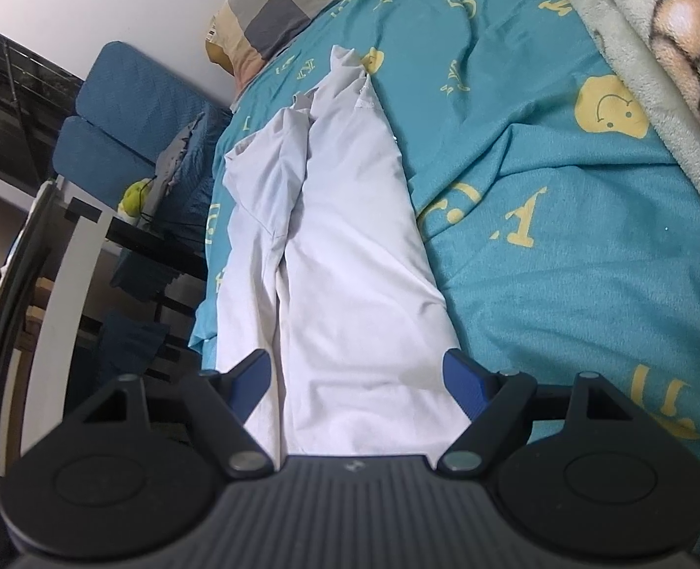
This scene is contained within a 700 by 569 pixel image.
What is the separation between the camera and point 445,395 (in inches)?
8.30

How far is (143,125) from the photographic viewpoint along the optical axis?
1.20 meters

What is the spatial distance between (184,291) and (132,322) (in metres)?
0.48

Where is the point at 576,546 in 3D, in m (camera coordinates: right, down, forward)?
(0.031, 0.037, 0.033)

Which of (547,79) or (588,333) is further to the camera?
(547,79)

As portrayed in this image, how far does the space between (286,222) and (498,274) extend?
0.23 metres

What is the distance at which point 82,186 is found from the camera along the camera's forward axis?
1.30 m

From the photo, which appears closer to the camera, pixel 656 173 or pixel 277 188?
pixel 656 173

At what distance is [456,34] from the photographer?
358 millimetres

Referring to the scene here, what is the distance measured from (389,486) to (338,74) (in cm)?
45.7

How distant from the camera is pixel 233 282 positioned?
44.0 cm

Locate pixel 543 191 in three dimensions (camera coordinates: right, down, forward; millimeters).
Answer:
(127, -61, 212)

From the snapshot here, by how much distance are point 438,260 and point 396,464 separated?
0.701 ft

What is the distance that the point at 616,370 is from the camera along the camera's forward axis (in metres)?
0.15

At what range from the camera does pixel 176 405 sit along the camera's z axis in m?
0.08

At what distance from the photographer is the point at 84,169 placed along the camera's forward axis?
4.056 feet

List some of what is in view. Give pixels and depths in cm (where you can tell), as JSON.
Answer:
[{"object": "checked pillow", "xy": [272, 13], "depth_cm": 76.1}, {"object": "pale green plush blanket", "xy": [646, 62]}, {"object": "blue chair", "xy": [124, 111], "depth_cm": 113.1}, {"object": "white garment", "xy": [350, 269], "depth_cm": 29.3}]

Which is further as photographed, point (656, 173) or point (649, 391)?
point (656, 173)
